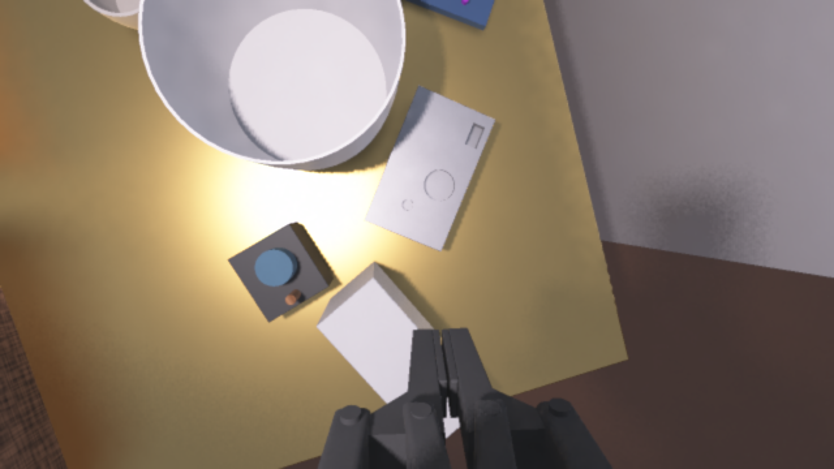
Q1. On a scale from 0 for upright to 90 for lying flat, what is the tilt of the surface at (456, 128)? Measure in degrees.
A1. 90 degrees.

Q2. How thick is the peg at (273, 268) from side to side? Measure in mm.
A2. 33 millimeters.

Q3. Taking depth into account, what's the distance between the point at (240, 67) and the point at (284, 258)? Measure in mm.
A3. 207 millimeters.

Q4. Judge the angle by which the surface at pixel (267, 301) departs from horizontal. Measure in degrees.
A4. 0 degrees.

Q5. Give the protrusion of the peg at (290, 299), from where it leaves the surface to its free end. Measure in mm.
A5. 28 millimeters.

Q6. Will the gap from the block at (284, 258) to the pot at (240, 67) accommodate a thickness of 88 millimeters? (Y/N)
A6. N.

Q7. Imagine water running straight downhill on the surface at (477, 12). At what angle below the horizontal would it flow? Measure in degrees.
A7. 0 degrees.

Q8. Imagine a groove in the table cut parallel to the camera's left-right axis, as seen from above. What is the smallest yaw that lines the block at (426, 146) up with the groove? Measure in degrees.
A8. 68 degrees.

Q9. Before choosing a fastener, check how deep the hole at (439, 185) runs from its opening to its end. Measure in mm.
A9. 6 millimeters.

